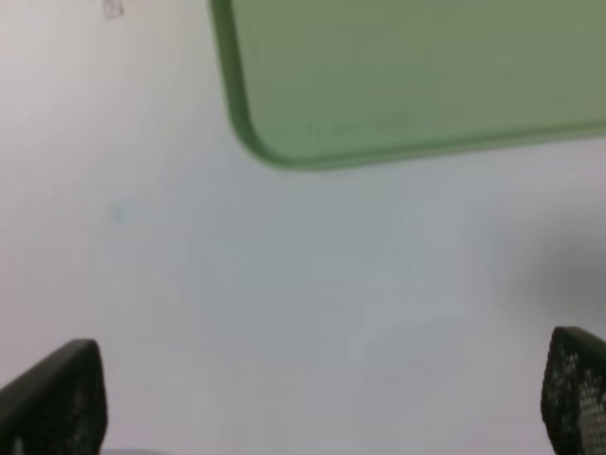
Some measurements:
Input: camera to the surface at (409, 366) distance pls
Output: approximately 35 centimetres
Input: So how far away from us is the tray at (399, 85) in this picture?
Output: approximately 30 centimetres
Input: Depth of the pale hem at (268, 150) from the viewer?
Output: There isn't a pale hem in this view.
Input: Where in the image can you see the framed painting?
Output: The camera can't see the framed painting from here.
Input: The surface at (490, 325) closer than 20 centimetres to the lens?
Output: no
